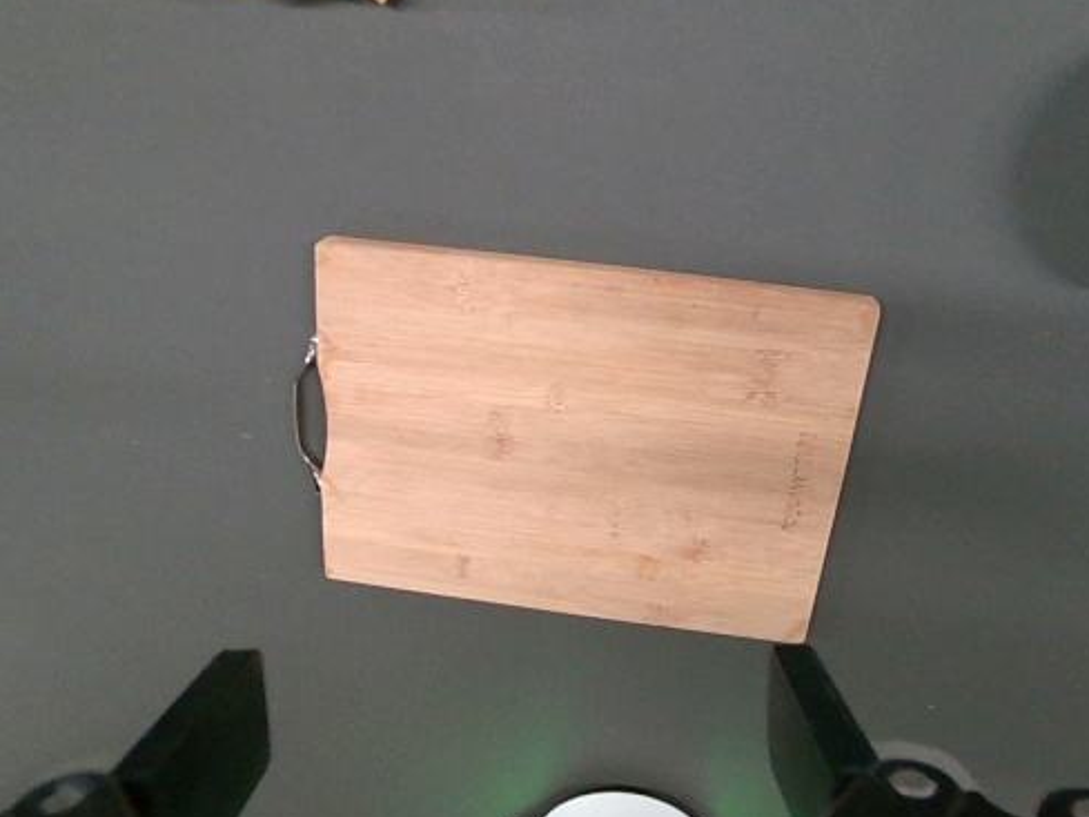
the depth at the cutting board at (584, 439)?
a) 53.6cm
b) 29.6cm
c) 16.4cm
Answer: a
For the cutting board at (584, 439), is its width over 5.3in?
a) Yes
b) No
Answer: a
